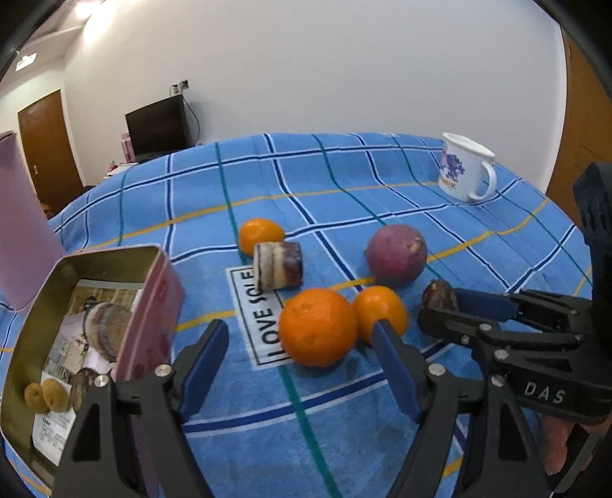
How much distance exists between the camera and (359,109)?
3.401 ft

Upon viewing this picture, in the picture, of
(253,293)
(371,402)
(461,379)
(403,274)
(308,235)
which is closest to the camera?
(461,379)

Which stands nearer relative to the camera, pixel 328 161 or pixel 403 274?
pixel 403 274

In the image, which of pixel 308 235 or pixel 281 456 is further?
pixel 308 235

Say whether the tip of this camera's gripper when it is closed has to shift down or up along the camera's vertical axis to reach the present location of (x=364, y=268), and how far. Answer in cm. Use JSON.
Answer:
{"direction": "up", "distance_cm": 2.9}

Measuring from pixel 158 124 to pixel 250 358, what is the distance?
1.923 metres

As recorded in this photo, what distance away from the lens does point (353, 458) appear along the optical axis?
9.0cm

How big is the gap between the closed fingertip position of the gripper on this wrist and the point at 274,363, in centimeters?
3.3

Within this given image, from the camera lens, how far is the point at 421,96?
0.855 metres

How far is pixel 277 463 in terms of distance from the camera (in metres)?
0.089

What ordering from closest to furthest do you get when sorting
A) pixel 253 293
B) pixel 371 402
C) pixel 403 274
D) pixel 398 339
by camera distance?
pixel 398 339 → pixel 371 402 → pixel 403 274 → pixel 253 293

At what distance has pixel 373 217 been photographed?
0.256 m

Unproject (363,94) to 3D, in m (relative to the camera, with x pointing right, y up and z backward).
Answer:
(0.339, 0.886, -0.969)

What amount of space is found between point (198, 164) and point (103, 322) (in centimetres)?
25.5

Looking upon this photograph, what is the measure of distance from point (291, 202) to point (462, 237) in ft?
0.697

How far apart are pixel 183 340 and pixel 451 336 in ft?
0.567

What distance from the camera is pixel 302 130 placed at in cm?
122.6

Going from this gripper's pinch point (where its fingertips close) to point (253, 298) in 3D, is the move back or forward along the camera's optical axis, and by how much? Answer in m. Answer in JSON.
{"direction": "forward", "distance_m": 0.046}

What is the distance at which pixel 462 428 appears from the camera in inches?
3.49

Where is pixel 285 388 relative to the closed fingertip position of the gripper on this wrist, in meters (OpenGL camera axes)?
(-0.008, -0.040, 0.007)

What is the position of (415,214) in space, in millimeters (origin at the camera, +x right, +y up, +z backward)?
(146, 59, -264)

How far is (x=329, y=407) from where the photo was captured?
0.114m

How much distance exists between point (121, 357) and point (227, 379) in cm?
6.6

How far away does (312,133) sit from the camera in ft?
1.130

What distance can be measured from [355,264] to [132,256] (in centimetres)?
19.0

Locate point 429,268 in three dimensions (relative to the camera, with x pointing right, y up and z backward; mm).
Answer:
(121, -6, -194)

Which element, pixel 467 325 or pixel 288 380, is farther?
pixel 288 380
